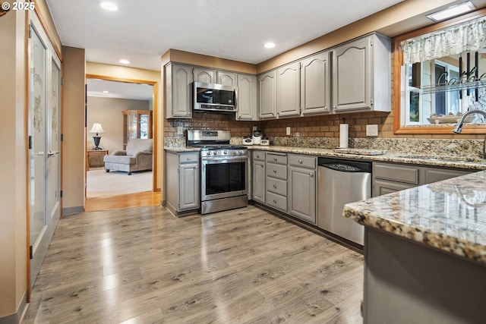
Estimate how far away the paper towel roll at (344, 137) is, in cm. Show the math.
Edges: (343, 123), (343, 148)
Actual size ≈ 31.2 cm
Apparent size = 148 - 123 = 25 px
Focal length ≈ 270 px
Depth = focal length * actual size / apparent size = 270 * 31.2 / 25 = 337.0 cm
